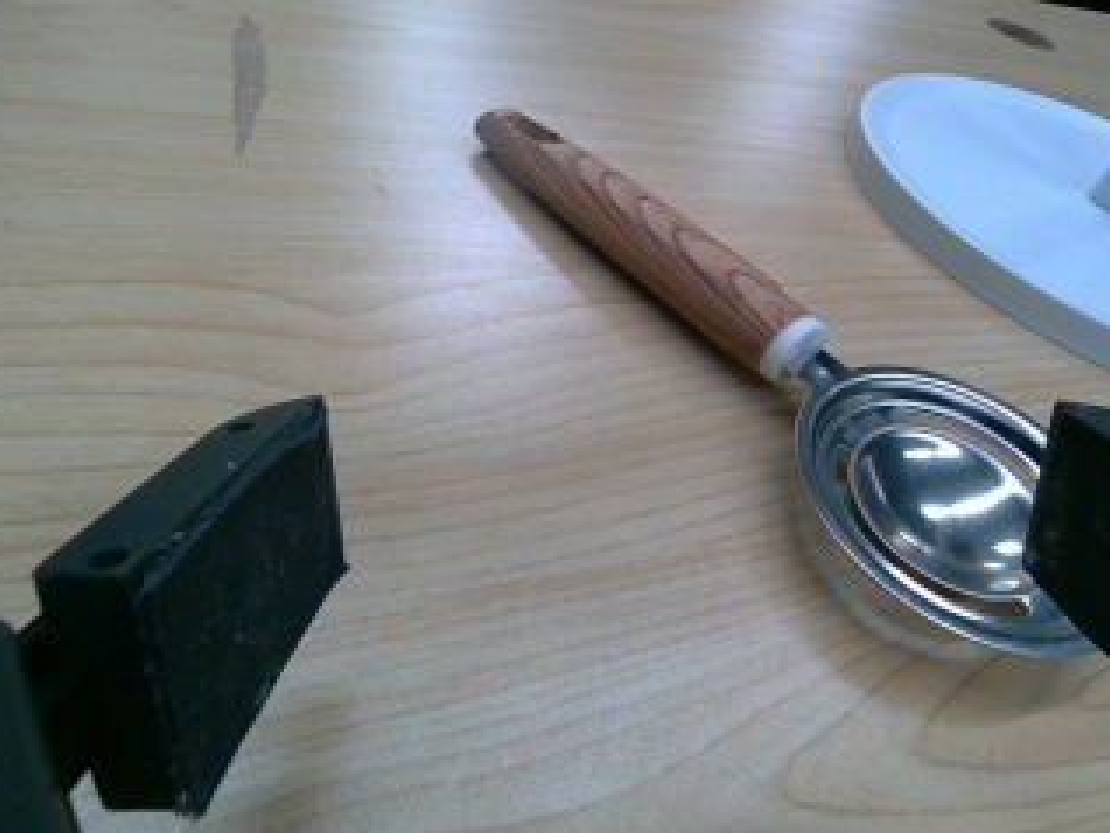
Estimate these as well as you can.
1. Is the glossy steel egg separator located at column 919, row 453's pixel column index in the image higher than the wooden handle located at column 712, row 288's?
yes
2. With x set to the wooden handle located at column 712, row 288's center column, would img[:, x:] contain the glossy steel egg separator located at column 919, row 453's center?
yes
